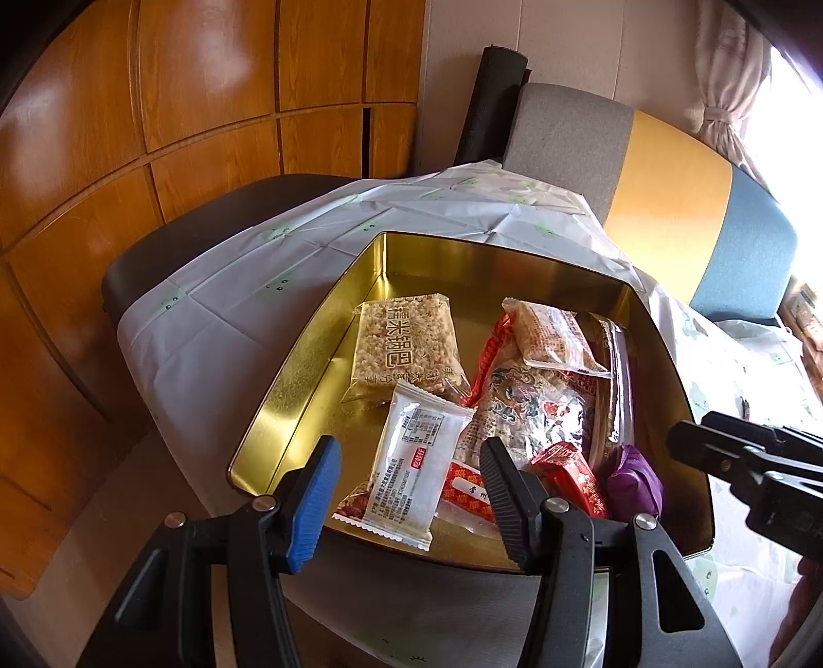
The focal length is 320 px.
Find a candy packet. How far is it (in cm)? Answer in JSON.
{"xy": [407, 339], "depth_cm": 22.8}
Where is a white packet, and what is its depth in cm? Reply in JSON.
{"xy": [424, 425], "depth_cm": 17.8}
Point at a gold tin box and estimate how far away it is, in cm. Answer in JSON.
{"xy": [301, 407], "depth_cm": 20.8}
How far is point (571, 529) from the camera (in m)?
0.06
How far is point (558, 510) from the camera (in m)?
0.07
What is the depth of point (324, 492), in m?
0.09
